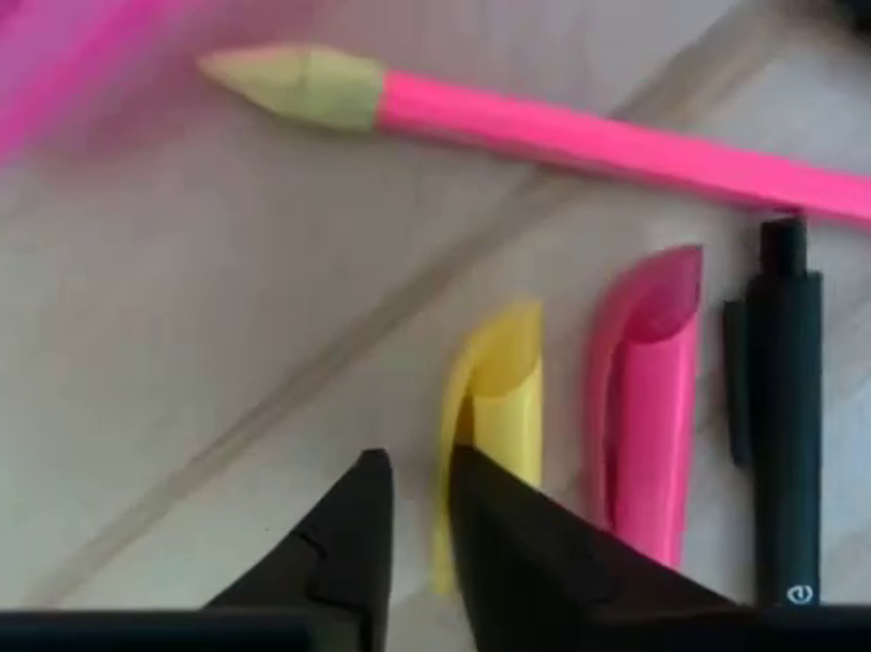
Which way should the gripper drift, right or left, to steer clear of the pink marker at pixel (x=645, y=399)?
(a) right (b) left
b
If the camera were centred on the yellow marker at pixel (x=493, y=412) and should pan to centre the pink marker at pixel (x=645, y=399), which pan direction would be an error, right or left?
(a) left (b) right
a
